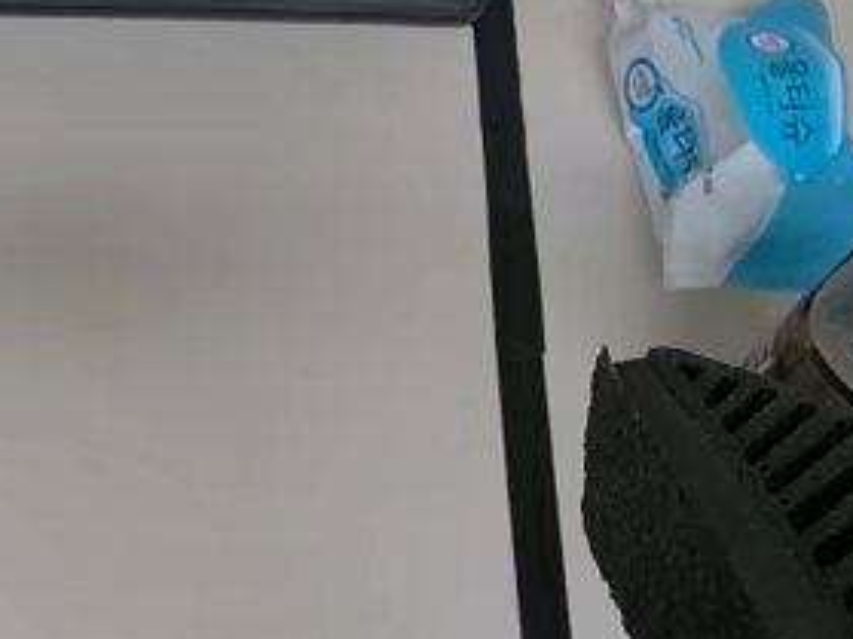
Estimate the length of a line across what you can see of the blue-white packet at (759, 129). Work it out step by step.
Real size ≈ 7.9 cm
Opposite edges: (638, 161), (845, 108)
Size in the image = √((845 - 638)² + (161 - 108)²) = 214 px
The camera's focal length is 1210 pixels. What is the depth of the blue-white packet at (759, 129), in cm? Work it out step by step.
Distance = focal length · real size / size in the image = 1210 · 7.9 / 214 = 44.7 cm
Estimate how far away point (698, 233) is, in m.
0.456
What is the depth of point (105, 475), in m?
0.450
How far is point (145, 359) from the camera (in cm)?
47.0
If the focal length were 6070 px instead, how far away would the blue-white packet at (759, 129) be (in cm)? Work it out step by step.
Distance = focal length · real size / size in the image = 6070 · 7.9 / 214 = 224.1 cm
